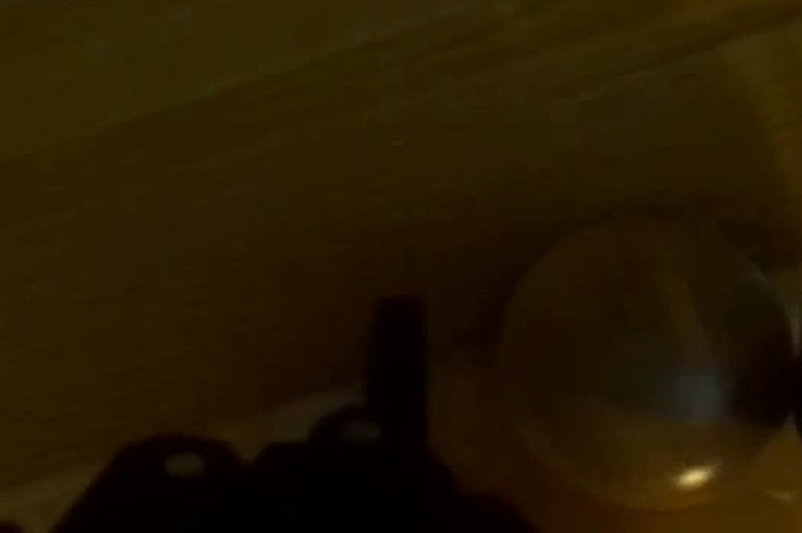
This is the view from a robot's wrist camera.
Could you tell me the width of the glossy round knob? Approximately 5 cm
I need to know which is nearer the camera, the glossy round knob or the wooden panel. The glossy round knob
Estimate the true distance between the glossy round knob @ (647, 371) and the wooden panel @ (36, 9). Approximately 27 cm
